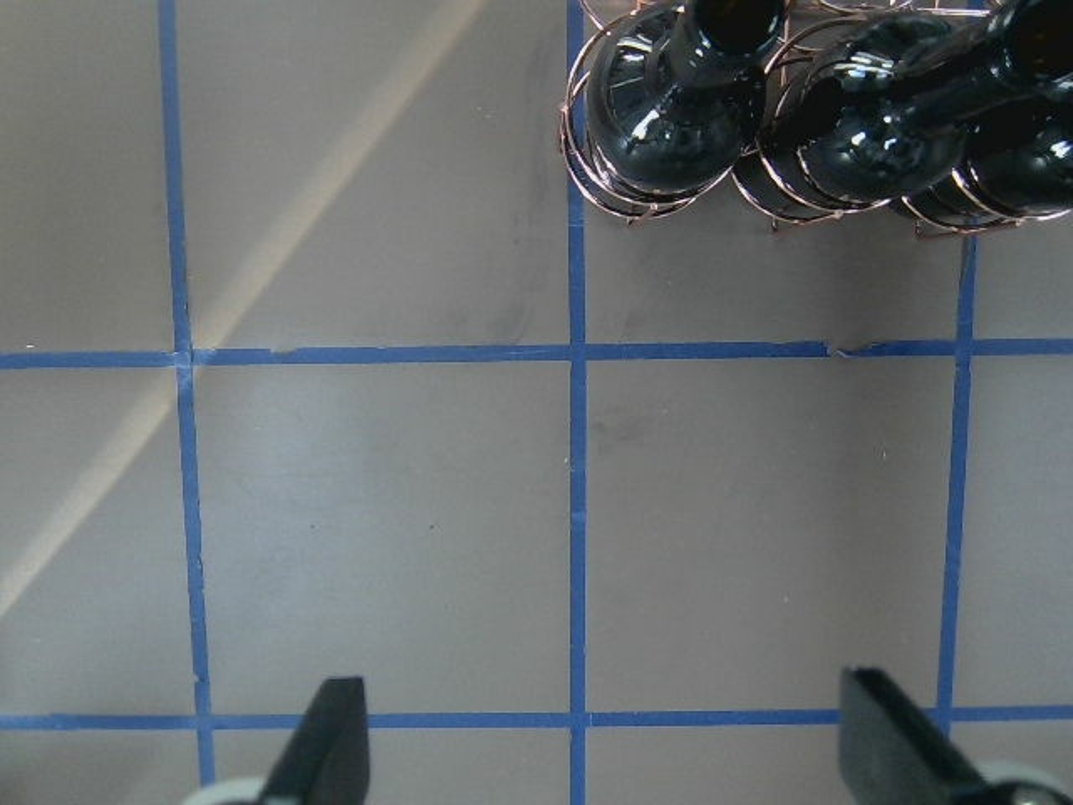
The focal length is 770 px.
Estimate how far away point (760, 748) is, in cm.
50.7
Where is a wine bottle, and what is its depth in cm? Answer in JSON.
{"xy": [676, 76], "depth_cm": 27.0}
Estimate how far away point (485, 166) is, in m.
0.465
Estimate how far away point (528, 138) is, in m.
0.463
